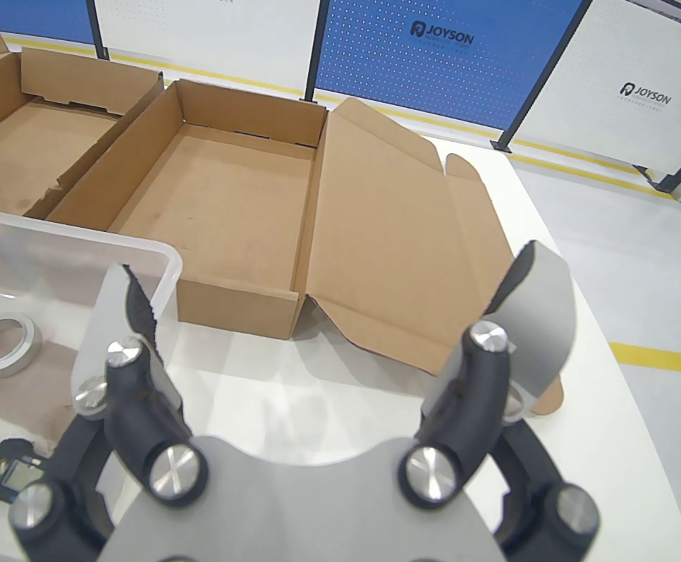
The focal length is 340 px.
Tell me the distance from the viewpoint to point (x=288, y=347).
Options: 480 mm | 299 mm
299 mm
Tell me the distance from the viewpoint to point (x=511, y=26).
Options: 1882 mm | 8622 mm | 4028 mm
1882 mm
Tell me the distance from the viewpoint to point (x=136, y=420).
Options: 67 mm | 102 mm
67 mm
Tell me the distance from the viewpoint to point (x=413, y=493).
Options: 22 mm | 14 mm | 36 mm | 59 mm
59 mm
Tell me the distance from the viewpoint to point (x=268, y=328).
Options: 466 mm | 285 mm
285 mm
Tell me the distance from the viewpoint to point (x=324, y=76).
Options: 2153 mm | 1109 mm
2153 mm
